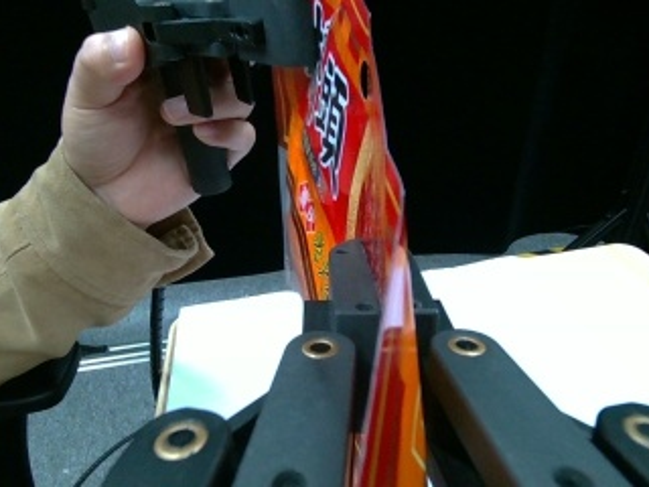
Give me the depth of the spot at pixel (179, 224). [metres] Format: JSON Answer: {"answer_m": 0.318}
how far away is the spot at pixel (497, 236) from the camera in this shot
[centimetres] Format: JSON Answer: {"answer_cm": 142.3}
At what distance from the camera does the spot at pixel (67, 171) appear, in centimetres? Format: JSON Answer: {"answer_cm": 25.3}
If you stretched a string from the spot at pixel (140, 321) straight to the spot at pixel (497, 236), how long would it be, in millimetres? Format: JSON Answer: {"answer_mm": 1201}
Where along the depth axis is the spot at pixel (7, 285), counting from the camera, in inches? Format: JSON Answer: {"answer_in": 11.6}
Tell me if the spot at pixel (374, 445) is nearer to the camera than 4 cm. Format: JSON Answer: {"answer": false}
